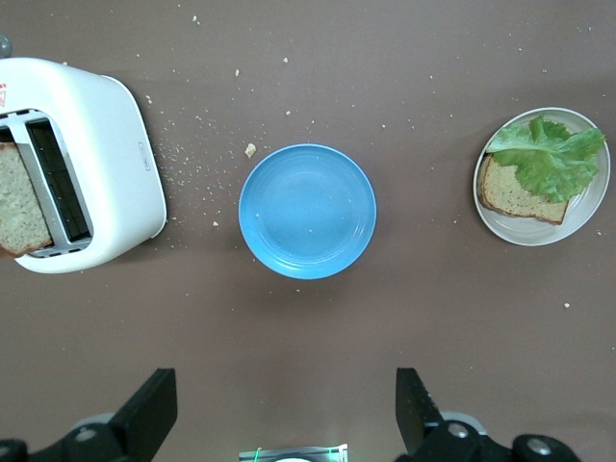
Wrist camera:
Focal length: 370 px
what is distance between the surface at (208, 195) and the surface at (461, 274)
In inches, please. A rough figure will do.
16 in
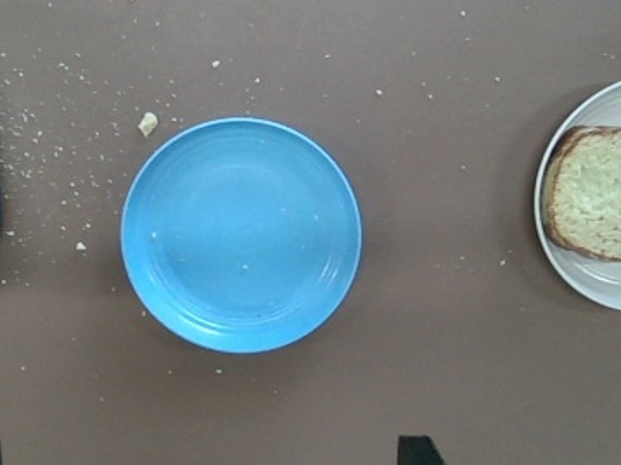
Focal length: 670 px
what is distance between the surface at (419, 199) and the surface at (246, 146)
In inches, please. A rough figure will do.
6 in
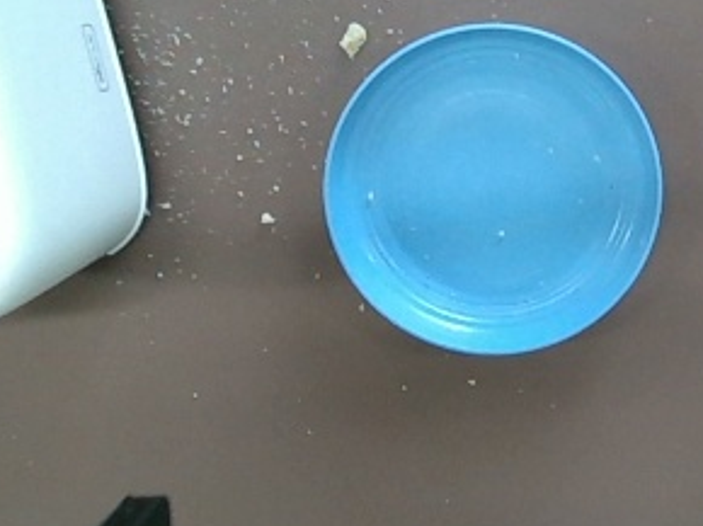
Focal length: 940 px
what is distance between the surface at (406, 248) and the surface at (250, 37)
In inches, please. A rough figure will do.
6 in
